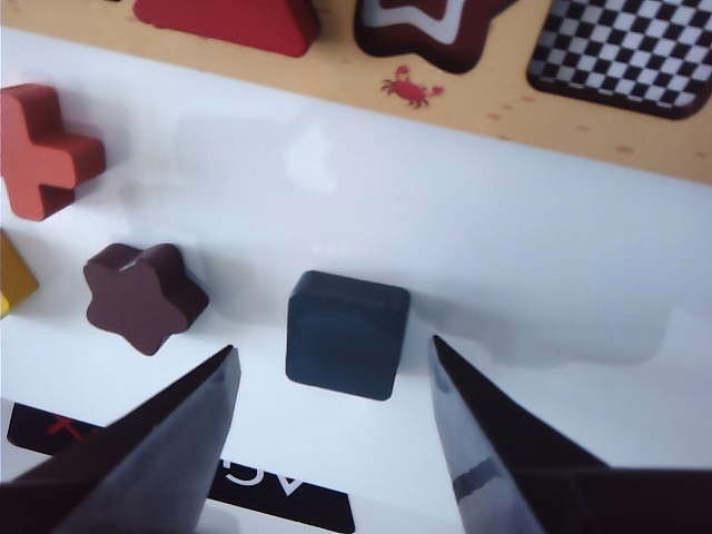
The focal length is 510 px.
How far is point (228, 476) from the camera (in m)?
0.265
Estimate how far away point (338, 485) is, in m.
0.188
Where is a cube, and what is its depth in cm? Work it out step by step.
Position in the image: (346, 334)
Opposite edges: (287, 324), (403, 347)
Apparent size = √((403 - 287)² + (347 - 324)²) = 118 px
True size ≈ 3.2 cm
Distance = focal length × true size / apparent size = 510 × 3.2 / 118 = 13.8 cm
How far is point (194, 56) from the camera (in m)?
0.113
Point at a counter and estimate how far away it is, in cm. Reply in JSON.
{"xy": [579, 289], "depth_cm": 13.1}
